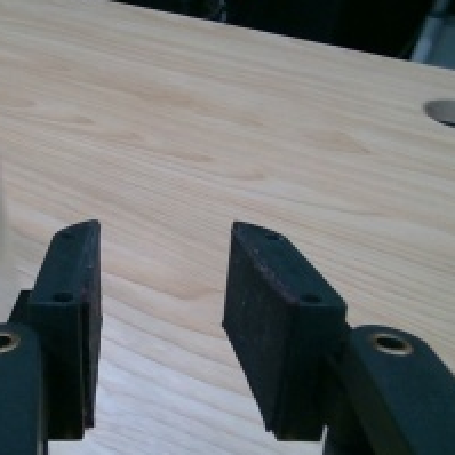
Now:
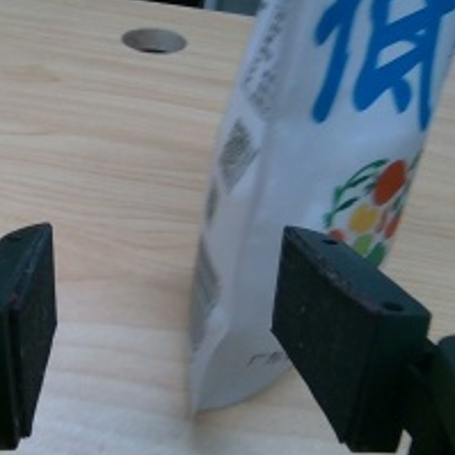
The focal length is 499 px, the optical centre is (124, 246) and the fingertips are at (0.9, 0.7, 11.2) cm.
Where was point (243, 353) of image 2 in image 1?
out of view
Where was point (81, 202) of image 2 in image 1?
[443, 307]
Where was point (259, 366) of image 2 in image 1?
out of view
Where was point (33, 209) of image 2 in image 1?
[387, 305]
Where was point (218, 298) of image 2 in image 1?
out of view
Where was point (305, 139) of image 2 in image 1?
out of view
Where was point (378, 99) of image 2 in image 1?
out of view
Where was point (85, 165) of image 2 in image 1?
[435, 262]
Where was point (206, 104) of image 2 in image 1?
out of view
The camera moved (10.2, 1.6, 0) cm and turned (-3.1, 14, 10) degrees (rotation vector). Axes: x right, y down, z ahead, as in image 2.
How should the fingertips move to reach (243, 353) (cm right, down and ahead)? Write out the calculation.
Same point in image 1: out of view, so can't triangulate
Depth by eye ≈ 15.1 cm
Right of the camera = (x - centre x) · depth / focal length = (243 - 124) · 15.1 / 499 = 3.6 cm
Down from the camera = (y - centre y) · depth / focal length = (353 - 246) · 15.1 / 499 = 3.2 cm
Offset = (right, down, depth) - fingertips = (3.6, 3.2, 15.1) - (0.9, 0.7, 11.2) = (2.7, 2.5, 3.9) cm
Between the fingers? no
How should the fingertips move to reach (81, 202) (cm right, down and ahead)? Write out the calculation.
Same point in image 1: (443, 307)
Lens distortion: small
Without the rotation = (443, 307) rotated by (3.1, -14, -10) degrees = (294, 235)
Disparity in x = 294 - 81 = 213 px
Pixels from centre = 294 - 124 = 170 px
Depth = (focal length · move right - pixels from centre · move ahead) / disparity = (499 · 10.2 - 170 · 0) / 213 = (5089.8 - 0) / 213 = 5089.8 / 213 = 23.9 cm
Right of the camera = (x - centre x) · depth / focal length = (81 - 124) · 23.9 / 499 = -2.1 cm
Down from the camera = (y - centre y) · depth / focal length = (202 - 246) · 23.9 / 499 = -2.1 cm
Offset = (right, down, depth) - fingertips = (-2.1, -2.1, 23.9) - (0.9, 0.7, 11.2) = (-3.0, -2.8, 12.7) cm
Between the fingers? no
